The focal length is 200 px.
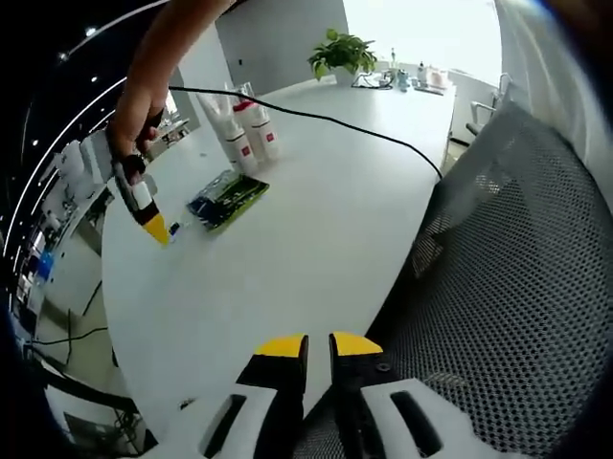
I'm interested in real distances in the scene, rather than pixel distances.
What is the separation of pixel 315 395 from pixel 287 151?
0.40m

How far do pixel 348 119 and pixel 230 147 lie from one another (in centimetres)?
33.0

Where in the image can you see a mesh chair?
(508, 287)

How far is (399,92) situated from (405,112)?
1.229 feet

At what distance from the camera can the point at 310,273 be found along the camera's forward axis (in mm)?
202

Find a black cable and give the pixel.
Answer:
(344, 124)

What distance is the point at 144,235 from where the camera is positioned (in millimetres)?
313

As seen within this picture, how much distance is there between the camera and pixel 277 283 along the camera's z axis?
0.661 ft

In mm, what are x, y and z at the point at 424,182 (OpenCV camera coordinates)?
(163, -88, 262)

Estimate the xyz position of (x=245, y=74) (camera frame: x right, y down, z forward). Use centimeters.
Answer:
(-117.2, -279.8, 235.6)

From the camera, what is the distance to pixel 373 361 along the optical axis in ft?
0.26

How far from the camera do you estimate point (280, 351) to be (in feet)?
0.29

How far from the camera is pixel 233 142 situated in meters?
0.29

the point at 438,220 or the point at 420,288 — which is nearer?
the point at 420,288

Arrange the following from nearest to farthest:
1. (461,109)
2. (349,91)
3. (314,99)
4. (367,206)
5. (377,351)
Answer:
(377,351) < (367,206) < (314,99) < (349,91) < (461,109)

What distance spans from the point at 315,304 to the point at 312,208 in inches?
5.04

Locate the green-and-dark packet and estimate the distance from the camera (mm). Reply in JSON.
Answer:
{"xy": [228, 196], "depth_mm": 311}

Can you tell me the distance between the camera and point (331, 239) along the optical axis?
0.22 m

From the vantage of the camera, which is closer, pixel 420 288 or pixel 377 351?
pixel 377 351

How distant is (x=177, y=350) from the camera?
0.16m
